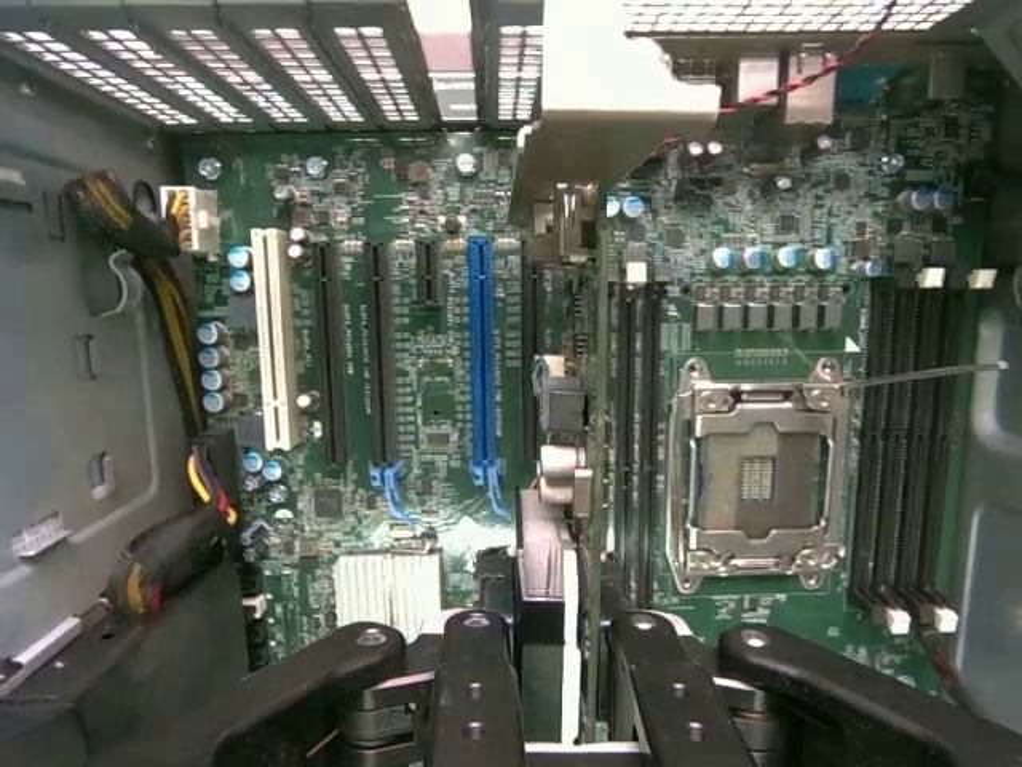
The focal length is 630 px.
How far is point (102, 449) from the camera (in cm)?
20.4
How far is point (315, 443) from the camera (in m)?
0.26
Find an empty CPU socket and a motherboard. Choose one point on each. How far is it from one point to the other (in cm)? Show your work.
Empty CPU socket: pixel (759, 481), depth ~ 26.5 cm
Motherboard: pixel (401, 385), depth ~ 25.8 cm
Gap across the image ~ 15.5 cm
Depth gap = 26.5 - 25.8 = 0.7 cm
Total distance = sqrt(gap across the image**2 + depth gap**2) = sqrt(15.5**2 + 0.7**2) = 15.5 cm
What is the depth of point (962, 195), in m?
0.25
